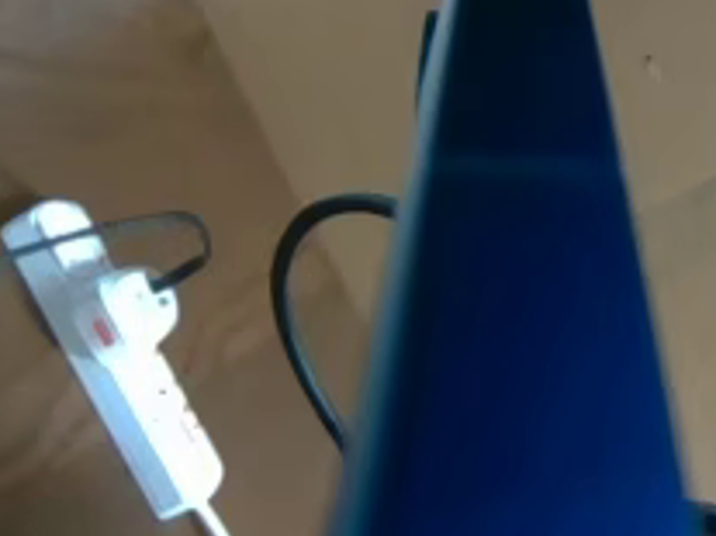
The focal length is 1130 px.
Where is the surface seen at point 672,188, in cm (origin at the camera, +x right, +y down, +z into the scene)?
(28.2, -7.1, 97.7)

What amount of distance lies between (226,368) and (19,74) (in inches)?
10.08

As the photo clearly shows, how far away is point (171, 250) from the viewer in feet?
2.852

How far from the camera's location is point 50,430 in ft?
2.191

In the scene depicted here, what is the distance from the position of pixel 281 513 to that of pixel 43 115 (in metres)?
0.329

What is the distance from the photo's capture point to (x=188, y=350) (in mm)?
830

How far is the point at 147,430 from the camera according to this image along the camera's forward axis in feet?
2.302

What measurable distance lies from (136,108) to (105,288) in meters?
0.283

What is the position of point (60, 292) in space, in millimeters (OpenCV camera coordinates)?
(-175, 14, 697)

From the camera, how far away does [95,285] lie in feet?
2.230

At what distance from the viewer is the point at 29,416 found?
659mm

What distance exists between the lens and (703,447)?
1017 mm

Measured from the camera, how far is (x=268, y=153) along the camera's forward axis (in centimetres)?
109.6

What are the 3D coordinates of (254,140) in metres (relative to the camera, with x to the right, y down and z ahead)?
(-0.095, -0.122, 1.088)

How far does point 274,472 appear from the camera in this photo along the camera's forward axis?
2.802ft
